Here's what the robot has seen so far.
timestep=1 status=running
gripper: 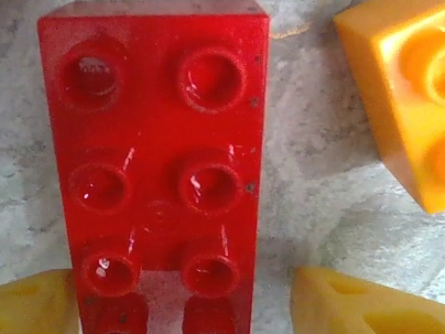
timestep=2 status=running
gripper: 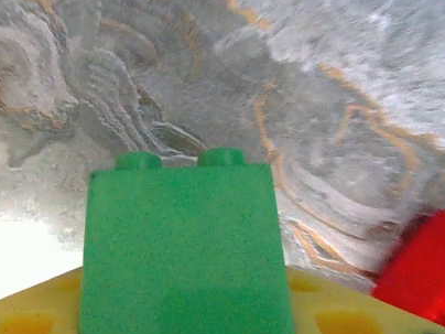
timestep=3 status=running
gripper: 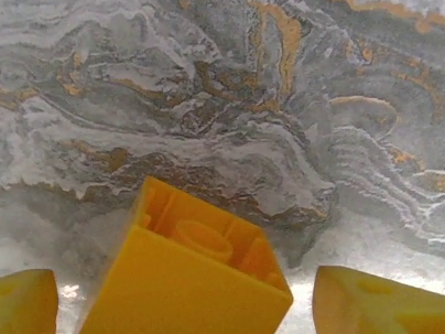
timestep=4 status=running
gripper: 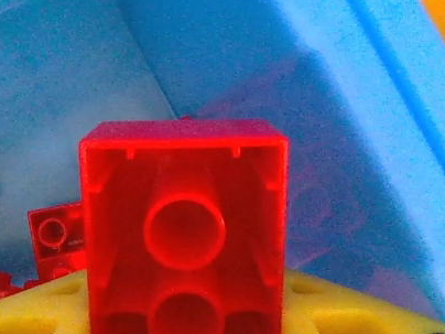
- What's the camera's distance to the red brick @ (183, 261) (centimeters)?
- 6.6 centimeters
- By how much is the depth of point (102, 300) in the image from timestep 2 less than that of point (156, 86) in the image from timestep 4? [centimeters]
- 9.9 centimeters
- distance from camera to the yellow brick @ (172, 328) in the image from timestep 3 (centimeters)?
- 7.8 centimeters
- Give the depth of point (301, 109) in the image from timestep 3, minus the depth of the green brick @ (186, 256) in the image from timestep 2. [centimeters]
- 3.2 centimeters
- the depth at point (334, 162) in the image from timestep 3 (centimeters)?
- 10.7 centimeters
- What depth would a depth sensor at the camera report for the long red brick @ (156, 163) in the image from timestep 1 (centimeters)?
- 6.5 centimeters
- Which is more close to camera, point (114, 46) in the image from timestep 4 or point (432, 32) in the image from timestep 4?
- point (432, 32) in the image from timestep 4
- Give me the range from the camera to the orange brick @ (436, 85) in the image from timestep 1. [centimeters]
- 6.2 centimeters
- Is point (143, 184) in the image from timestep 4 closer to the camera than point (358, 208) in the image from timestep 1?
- yes
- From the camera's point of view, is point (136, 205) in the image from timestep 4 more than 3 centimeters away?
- yes
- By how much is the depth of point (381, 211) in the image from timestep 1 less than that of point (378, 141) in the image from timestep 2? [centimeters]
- 2.9 centimeters
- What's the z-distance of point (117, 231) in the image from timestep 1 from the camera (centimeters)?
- 7.0 centimeters
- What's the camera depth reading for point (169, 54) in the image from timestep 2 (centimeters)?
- 10.4 centimeters
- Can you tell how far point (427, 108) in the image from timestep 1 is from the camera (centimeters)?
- 6.4 centimeters
